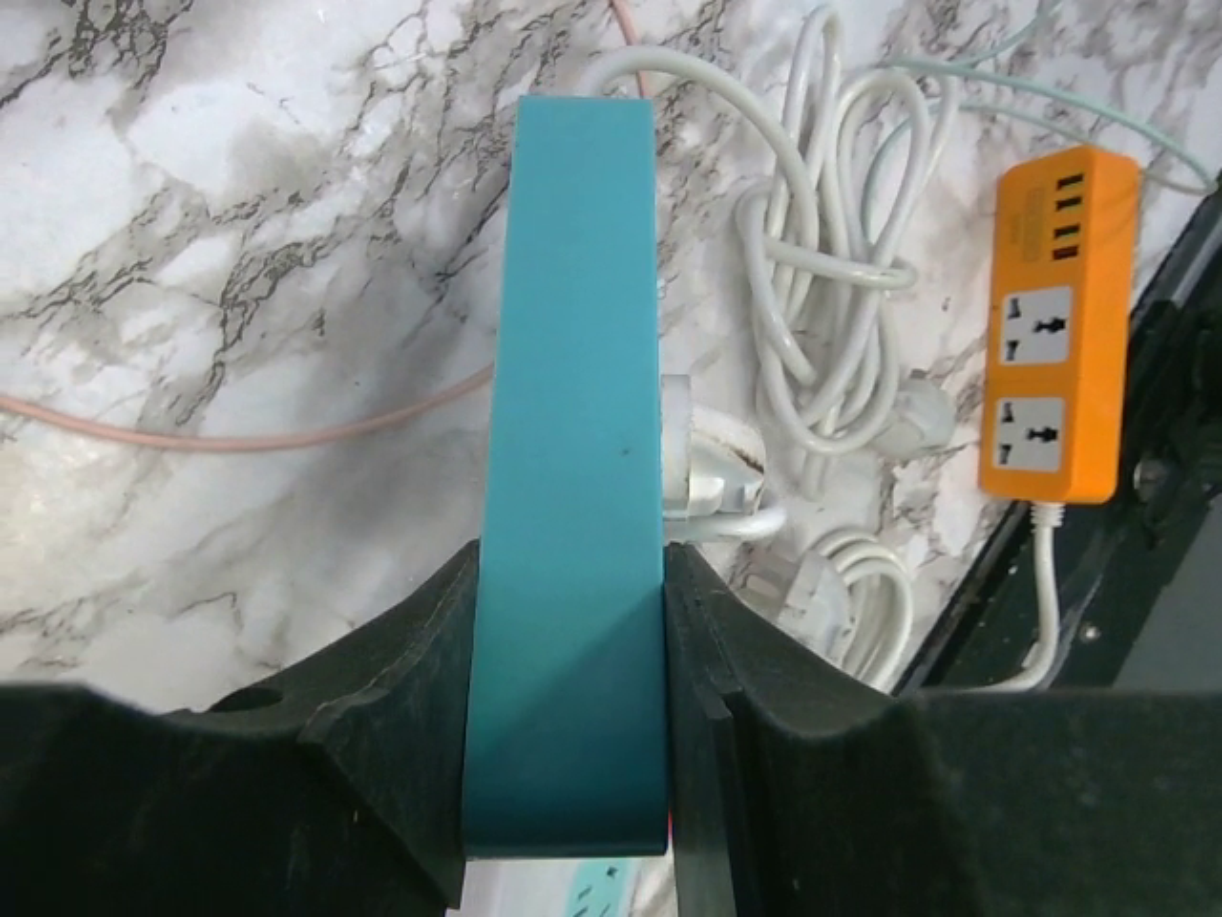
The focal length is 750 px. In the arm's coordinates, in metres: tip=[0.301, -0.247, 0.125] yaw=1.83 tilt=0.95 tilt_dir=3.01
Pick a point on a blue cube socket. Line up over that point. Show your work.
Blue cube socket: at (566, 715)
Going straight down, the gripper lands at: (584, 561)
Error right in the picture ≈ -0.016 m
Error up in the picture ≈ -0.018 m
Picture right, in the arm's axes = (cos(yaw), sin(yaw)) = (cos(1.83), sin(1.83)) = (-0.256, 0.967)
Picture up, in the arm's axes = (-sin(yaw), cos(yaw)) = (-0.967, -0.256)
Move = error right × picture right + error up × picture up = -0.016 × (-0.256, 0.967) + (-0.018) × (-0.967, -0.256) = (0.022, -0.011) m
Target = tip + move = (0.301, -0.247) + (0.022, -0.011) = (0.323, -0.258) m
Length of the move = √(0.022² + (-0.011)²) = 0.025 m
Lined up to begin with (within 0.02 m)? 0.025 ≥ 0.02, so no
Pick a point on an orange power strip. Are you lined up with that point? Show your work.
Orange power strip: at (1066, 205)
Going straight down, the gripper lands at: (584, 561)
Error right in the picture ≈ 0.272 m
Error up in the picture ≈ 0.131 m
Picture right, in the arm's axes = (cos(yaw), sin(yaw)) = (cos(1.83), sin(1.83)) = (-0.256, 0.967)
Picture up, in the arm's axes = (-sin(yaw), cos(yaw)) = (-0.967, -0.256)
Move = error right × picture right + error up × picture up = 0.272 × (-0.256, 0.967) + 0.131 × (-0.967, -0.256) = (-0.196, 0.229) m
Target = tip + move = (0.301, -0.247) + (-0.196, 0.229) = (0.105, -0.018) m
Length of the move = √((-0.196)² + 0.229²) = 0.301 m
Lined up (within 0.02 m)? 0.301 ≥ 0.02, so no
